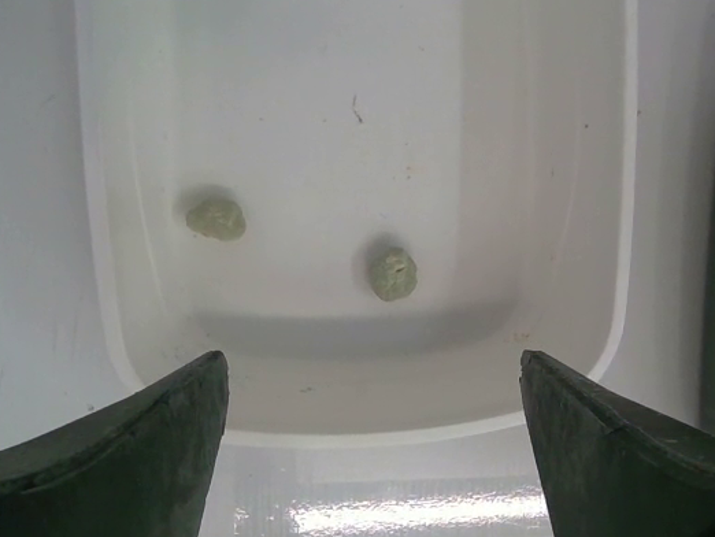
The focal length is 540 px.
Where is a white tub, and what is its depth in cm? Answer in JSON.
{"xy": [438, 111], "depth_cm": 34.7}
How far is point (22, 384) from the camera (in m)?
0.313
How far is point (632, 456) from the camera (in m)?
0.083
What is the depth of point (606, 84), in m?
0.301
